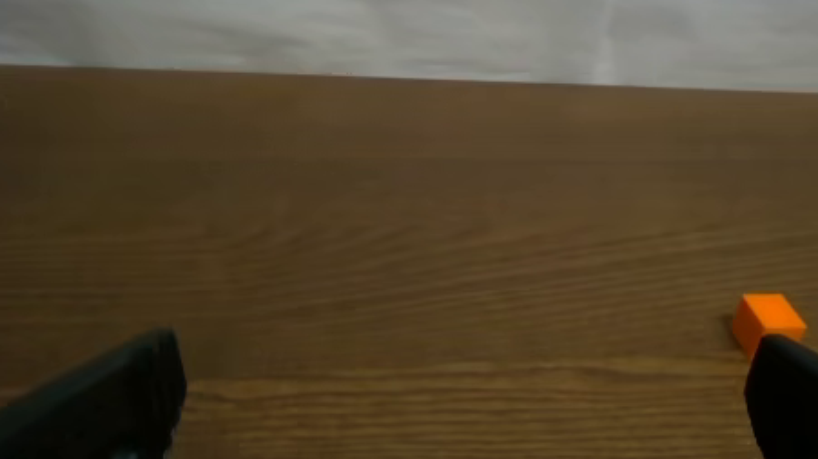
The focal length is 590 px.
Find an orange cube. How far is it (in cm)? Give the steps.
Pixel: (768, 316)
Opposite edges: (733, 332), (794, 308)
Apparent size = sqrt((794 - 733)**2 + (332 - 308)**2) = 66 px
Actual size ~ 3.6 cm
Distance from the camera = focal length * actual size / apparent size = 590 * 3.6 / 66 = 32.2 cm
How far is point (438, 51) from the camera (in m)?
0.629
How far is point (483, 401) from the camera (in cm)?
29.4
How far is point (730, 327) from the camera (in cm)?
35.6
